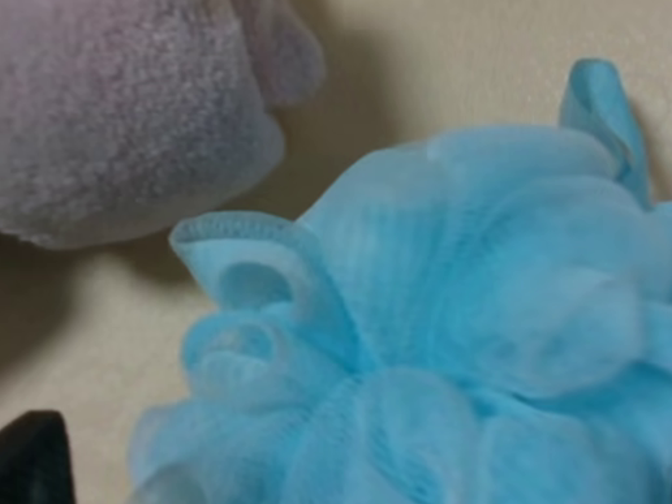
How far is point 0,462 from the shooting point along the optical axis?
3.68 inches

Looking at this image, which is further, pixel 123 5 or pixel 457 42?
pixel 457 42

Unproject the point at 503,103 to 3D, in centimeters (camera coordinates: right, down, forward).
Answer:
(5.2, -4.6, 24.7)

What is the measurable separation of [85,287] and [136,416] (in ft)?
0.138

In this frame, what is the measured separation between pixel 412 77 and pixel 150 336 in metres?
0.114

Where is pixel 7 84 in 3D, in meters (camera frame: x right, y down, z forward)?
(-0.069, -0.035, 0.169)

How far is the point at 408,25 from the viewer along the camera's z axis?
256 millimetres

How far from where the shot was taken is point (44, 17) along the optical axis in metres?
0.166

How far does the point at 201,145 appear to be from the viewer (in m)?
0.178

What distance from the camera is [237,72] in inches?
6.82

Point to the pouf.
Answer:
(448, 377)

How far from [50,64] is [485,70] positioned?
136 millimetres

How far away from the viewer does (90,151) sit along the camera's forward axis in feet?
0.574

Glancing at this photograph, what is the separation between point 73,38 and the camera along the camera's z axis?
16.6cm

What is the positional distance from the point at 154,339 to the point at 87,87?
90 millimetres

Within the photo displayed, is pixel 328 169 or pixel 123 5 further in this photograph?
pixel 328 169

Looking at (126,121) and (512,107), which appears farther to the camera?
(512,107)

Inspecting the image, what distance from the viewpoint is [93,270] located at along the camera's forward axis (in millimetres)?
242
